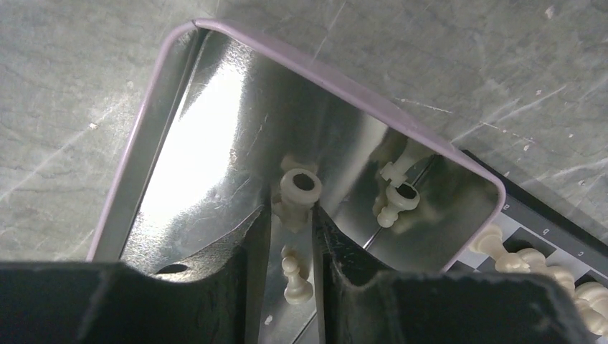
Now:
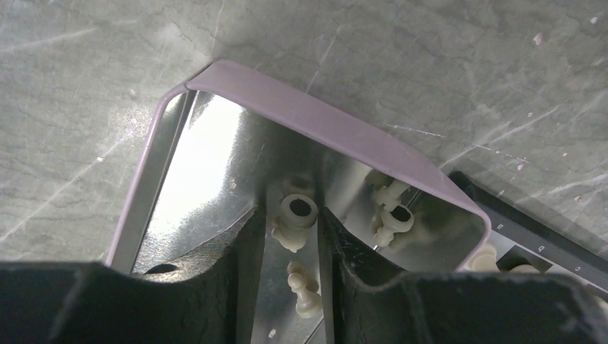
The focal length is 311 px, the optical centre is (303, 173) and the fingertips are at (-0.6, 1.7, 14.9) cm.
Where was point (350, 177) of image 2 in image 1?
[355, 152]
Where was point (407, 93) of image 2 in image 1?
[416, 65]
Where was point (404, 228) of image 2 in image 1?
[410, 206]
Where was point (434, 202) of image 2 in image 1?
[441, 179]
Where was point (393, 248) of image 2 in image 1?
[396, 229]
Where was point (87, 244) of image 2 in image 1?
[75, 219]
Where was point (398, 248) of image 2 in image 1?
[402, 228]
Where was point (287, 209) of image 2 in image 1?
[290, 183]
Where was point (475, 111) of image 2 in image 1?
[484, 87]
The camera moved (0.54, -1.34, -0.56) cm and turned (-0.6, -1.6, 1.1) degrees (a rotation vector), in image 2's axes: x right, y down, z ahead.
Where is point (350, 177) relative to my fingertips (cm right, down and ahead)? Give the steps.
In image 1: (355, 152)
Lens distortion: small
Corrected for the turn = (355, 152) rotated by (0.6, 1.6, -1.1) degrees = (364, 148)
Disparity in y = 148 - 177 = -29 px
Pixels from centre = 148 - 173 = -25 px
Depth = (focal length · move down - pixels from centre · move ahead) / disparity = (311 · (-1.34) - (-25) · (-0.56)) / (-29) = (-416.74 - 14) / (-29) = -430.74 / (-29) = 14.9 cm
Right of the camera = (x - centre x) · depth / focal length = (350 - 303) · 14.9 / 311 = 2.3 cm
Down from the camera = (y - centre y) · depth / focal length = (177 - 173) · 14.9 / 311 = 0.2 cm
Offset = (right, down, depth) - fingertips = (2.3, 0.2, 14.9) - (-0.6, 1.7, 14.9) = (2.9, -1.5, 0.0) cm
Is that point where the fingertips would close? maybe
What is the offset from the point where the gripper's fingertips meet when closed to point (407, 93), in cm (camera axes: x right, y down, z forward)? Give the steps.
In image 1: (416, 65)
Lens distortion: small
Corrected for the turn = (416, 65) rotated by (0.6, 1.6, -1.1) degrees = (424, 58)
Disparity in y = 58 - 93 = -35 px
Pixels from centre = 58 - 173 = -115 px
Depth = (focal length · move down - pixels from centre · move ahead) / disparity = (311 · (-1.34) - (-115) · (-0.56)) / (-35) = (-416.74 - 64.4) / (-35) = -481.14 / (-35) = 13.7 cm
Right of the camera = (x - centre x) · depth / focal length = (407 - 303) · 13.7 / 311 = 4.6 cm
Down from the camera = (y - centre y) · depth / focal length = (93 - 173) · 13.7 / 311 = -3.5 cm
Offset = (right, down, depth) - fingertips = (4.6, -3.5, 13.7) - (-0.6, 1.7, 14.9) = (5.2, -5.2, -1.2) cm
Is that point where the fingertips would close? no
